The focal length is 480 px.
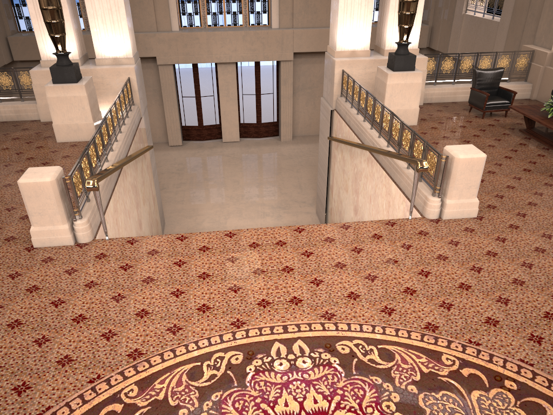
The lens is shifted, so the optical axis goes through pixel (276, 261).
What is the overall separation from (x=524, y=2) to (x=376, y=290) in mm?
10397

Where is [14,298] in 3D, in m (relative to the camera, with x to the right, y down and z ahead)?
(-2.55, 0.35, 4.64)

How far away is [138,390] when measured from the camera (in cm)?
366

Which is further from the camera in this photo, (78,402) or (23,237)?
(23,237)

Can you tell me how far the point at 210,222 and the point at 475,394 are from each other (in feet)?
30.6

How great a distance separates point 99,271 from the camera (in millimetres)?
5016

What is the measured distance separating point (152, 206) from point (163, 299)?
19.3 feet

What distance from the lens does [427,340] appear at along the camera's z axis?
411cm

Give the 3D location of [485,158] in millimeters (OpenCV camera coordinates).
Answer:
(2434, -1213, 5549)

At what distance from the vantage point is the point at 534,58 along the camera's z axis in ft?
34.3

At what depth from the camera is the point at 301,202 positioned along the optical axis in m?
13.1

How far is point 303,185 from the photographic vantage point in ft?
46.0

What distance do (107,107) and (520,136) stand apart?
7.84m

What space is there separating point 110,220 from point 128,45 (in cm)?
465

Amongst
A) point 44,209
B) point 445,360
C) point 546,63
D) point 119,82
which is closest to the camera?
point 445,360

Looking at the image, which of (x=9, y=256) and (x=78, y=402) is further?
(x=9, y=256)

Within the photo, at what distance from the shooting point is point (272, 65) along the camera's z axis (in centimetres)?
1627

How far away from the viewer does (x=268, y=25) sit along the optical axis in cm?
1596

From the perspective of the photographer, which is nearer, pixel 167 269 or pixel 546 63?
pixel 167 269

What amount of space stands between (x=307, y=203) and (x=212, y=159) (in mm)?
4495

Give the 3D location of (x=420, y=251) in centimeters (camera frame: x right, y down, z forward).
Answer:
(161, -12, 529)

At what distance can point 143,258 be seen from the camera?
5.23 metres

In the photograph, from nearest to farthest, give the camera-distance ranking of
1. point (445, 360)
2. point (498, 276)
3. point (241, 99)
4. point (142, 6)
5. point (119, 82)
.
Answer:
point (445, 360)
point (498, 276)
point (119, 82)
point (142, 6)
point (241, 99)
